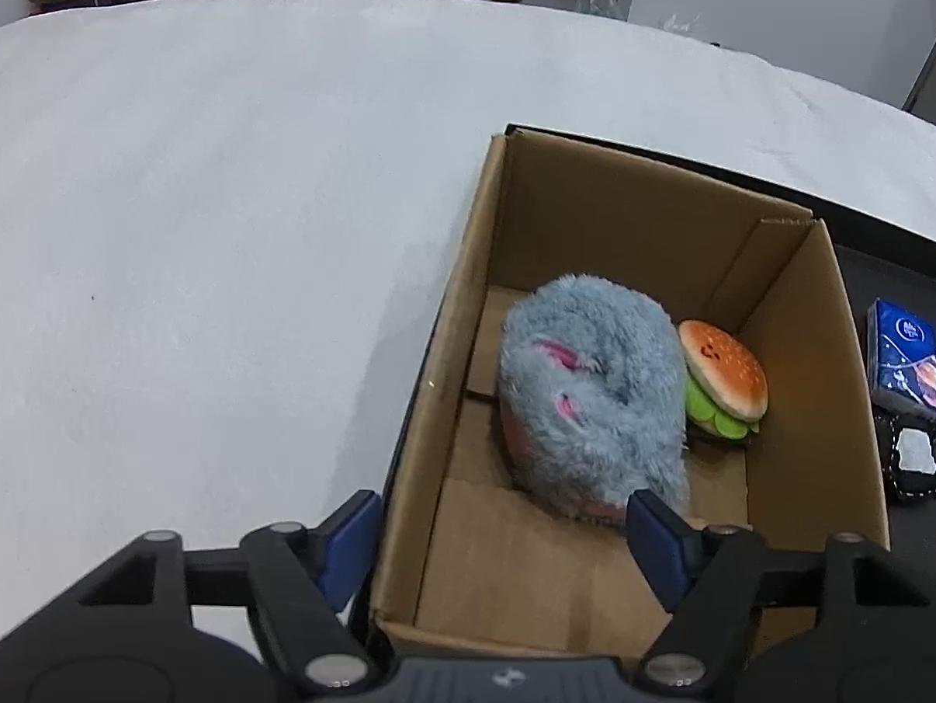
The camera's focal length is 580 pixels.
Loading items starting from the right side of the image, is the blue tissue pack loaded after or before the burger plush? Before
If one person said the blue tissue pack is left of the fluffy grey plush toy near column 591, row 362 and another said the fluffy grey plush toy is left of the blue tissue pack, which claim would be wrong, the first claim or the second claim? The first claim
Does dragging the burger plush rightward take it away from the middle of the image? Yes
